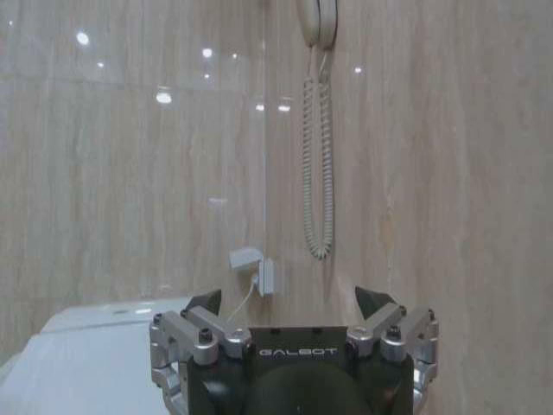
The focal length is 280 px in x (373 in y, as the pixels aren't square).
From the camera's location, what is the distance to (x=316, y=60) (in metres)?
0.525

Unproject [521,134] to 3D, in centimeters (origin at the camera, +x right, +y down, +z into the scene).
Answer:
(16.7, -4.3, 19.5)

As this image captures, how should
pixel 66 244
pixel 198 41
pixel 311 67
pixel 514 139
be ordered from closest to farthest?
pixel 514 139, pixel 311 67, pixel 66 244, pixel 198 41

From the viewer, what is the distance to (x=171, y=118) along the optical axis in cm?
105.2

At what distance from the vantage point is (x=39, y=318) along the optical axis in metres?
0.917

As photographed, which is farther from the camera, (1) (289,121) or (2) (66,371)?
(1) (289,121)

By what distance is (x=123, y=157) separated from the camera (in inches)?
39.63

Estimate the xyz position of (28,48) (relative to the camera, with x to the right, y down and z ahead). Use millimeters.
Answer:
(-870, -432, 960)

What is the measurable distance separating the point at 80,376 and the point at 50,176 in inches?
25.43

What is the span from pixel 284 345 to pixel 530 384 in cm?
17.6

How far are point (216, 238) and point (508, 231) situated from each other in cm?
95.4

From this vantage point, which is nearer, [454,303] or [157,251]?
[454,303]

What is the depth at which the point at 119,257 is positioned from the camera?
98.5cm

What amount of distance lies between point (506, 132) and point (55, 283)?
3.920 ft

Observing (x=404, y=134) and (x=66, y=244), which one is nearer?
(x=404, y=134)

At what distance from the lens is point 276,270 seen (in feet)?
2.980

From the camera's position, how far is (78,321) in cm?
70.3

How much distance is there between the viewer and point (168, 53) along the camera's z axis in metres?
1.063

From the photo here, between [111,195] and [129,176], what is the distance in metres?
0.078

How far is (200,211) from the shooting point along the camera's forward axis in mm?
1056

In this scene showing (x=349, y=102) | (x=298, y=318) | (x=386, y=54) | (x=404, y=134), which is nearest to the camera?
(x=404, y=134)

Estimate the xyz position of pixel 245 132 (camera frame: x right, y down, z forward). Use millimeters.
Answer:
(-139, -245, 1110)

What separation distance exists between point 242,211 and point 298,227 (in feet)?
1.479
